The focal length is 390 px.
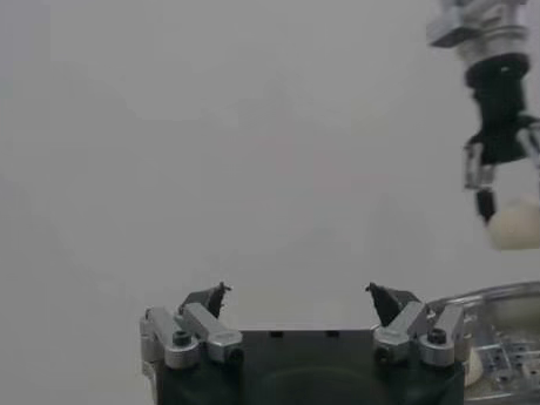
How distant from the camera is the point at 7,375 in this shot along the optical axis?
0.623 m

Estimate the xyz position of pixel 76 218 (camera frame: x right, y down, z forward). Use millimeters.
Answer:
(-317, 27, 638)

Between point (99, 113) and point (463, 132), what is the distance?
637mm

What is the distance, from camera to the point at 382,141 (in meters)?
0.680

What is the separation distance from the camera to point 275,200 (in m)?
0.661

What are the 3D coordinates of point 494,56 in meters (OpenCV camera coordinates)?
(0.239, -0.155, 0.403)

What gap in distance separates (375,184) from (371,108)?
0.446 ft

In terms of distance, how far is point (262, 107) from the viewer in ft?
2.187

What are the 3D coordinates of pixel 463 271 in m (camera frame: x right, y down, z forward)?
(0.343, 0.123, 0.676)

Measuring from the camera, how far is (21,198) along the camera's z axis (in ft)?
2.076

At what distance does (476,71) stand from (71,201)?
61.3 cm

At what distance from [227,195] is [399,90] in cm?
36.0

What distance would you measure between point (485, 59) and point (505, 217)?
171mm

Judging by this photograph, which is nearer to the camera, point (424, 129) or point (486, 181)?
point (486, 181)

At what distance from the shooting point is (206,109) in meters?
0.659

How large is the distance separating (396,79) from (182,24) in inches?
15.21

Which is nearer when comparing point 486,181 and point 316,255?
point 486,181

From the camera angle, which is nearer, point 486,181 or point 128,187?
point 486,181

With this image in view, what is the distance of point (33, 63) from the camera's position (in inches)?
25.23

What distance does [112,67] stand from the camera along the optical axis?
0.649 meters

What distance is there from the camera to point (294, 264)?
0.659 m
